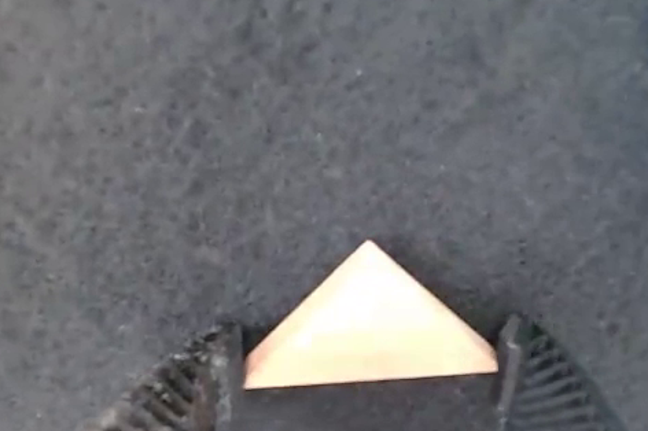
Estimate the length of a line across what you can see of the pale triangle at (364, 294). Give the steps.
Real size ≈ 2.4 cm
Opposite edges: (361, 245), (371, 380)
Size in the image = sqrt((371 - 361)^2 + (380 - 245)^2) = 135 px
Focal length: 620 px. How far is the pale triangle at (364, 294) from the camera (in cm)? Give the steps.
Distance from the camera = focal length * real size / size in the image = 620 * 2.4 / 135 = 11.0 cm
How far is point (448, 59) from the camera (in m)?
0.10
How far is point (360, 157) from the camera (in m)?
0.10
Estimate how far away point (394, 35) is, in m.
0.10
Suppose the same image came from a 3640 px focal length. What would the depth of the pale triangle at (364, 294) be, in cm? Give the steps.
Distance from the camera = focal length * real size / size in the image = 3640 * 2.4 / 135 = 64.7 cm
